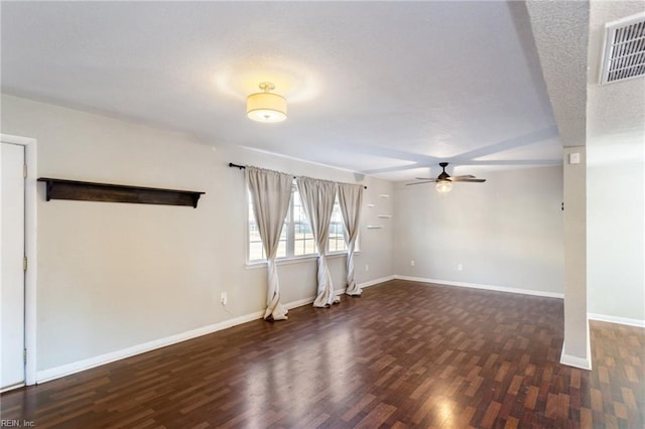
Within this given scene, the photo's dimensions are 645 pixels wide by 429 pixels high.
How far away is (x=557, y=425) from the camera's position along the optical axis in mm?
2277

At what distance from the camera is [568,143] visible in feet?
10.5

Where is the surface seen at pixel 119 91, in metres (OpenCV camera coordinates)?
(-1.64, -1.00, 2.64)

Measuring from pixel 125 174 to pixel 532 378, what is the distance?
14.6ft

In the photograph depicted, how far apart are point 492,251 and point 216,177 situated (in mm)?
5614

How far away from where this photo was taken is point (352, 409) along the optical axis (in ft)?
8.12

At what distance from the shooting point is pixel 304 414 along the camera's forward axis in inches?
94.8

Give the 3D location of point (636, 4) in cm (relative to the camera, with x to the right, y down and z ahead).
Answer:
(142, -95, 148)

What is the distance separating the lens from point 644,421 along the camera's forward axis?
91.6 inches

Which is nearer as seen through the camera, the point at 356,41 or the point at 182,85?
the point at 356,41

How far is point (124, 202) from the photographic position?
11.2 feet

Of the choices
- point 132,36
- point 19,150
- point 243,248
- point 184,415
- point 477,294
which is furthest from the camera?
point 477,294

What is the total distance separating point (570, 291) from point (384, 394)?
2184mm

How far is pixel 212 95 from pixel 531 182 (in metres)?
6.08

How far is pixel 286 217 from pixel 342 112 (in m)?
2.54

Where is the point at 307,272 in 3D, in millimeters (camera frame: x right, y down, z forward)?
(-253, 1003, 5645)

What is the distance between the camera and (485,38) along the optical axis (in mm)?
1842

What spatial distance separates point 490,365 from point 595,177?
12.3 ft

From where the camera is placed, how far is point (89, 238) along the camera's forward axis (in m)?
3.18

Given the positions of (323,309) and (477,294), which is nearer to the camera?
(323,309)

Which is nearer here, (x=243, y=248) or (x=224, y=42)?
(x=224, y=42)

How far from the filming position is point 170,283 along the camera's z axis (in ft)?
12.5

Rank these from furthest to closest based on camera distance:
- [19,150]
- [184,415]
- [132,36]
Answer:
[19,150]
[184,415]
[132,36]
